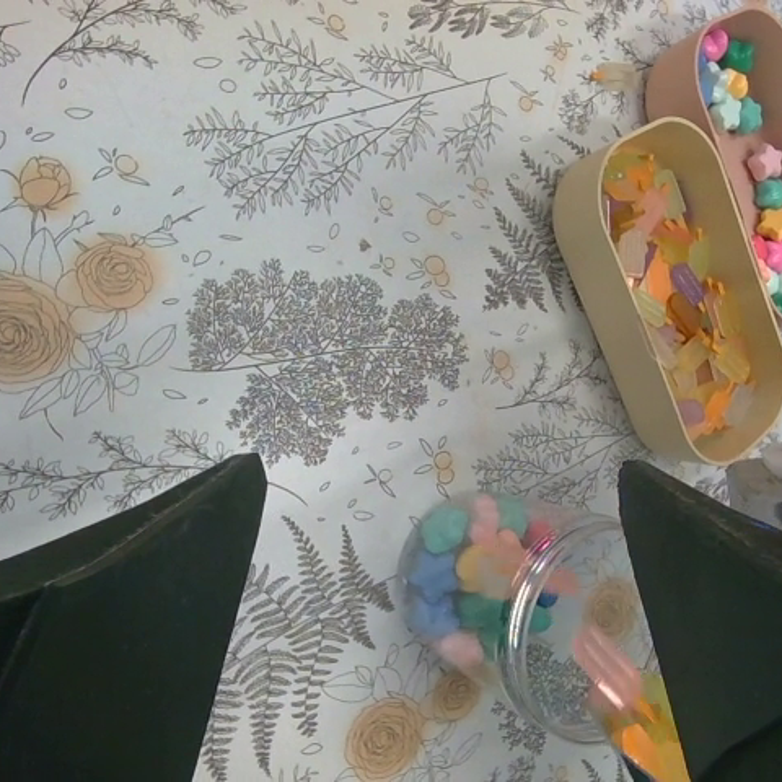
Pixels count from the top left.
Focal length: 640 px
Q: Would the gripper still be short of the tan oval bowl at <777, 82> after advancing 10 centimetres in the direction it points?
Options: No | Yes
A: Yes
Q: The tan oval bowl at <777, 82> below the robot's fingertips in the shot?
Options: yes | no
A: no
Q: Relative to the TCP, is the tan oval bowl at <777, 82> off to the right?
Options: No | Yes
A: Yes
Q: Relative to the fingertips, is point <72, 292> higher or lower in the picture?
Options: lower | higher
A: higher
